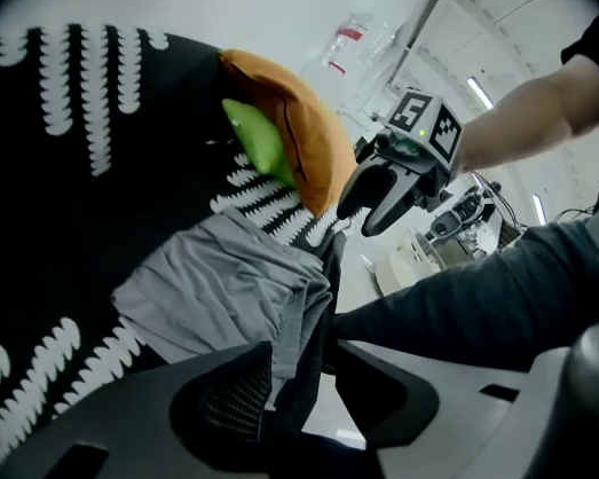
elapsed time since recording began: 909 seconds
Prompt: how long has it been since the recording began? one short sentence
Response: it's been 909 seconds since the recording began.

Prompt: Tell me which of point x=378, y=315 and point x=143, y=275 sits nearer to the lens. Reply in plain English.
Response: In the depth comparison of point x=378, y=315 and point x=143, y=275, the closer one is point x=143, y=275.

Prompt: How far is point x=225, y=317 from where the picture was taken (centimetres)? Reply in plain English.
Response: Point x=225, y=317 lies at roughly 20.3 cm from the camera.

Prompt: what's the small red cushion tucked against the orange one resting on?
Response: it's green, not red, and it's on the black and white patterned fabric

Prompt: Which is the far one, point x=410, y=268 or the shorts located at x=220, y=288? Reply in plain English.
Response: Checking point x=410, y=268 against the shorts located at x=220, y=288, the farther from the camera turns out to be point x=410, y=268.

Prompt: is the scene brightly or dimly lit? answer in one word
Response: brightly

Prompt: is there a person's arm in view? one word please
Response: yes

